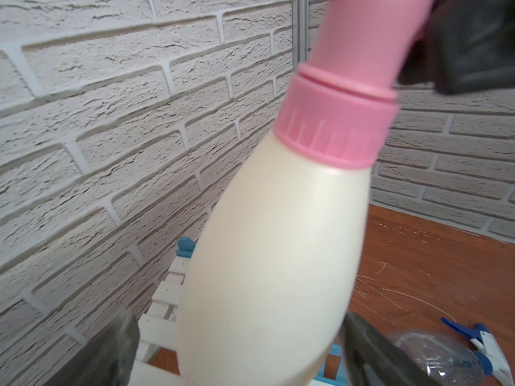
What would it take, sideways and vertically, for the arm to point at the cream-white plastic spray bottle? Use cm. A rough figure will do. Count right and down as positive. Answer: +2, -6
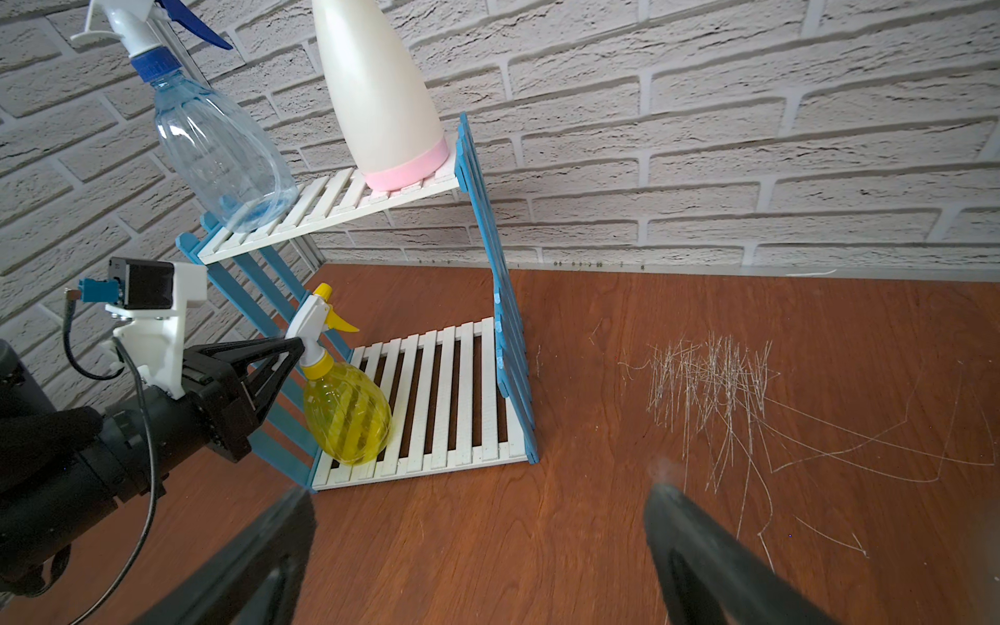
What would it take, sideways and vertically, for the arm to point at the shelf rack at (x=335, y=198)? Use cm. A rough figure will do. Count right and down as positive. Answer: -15, -2
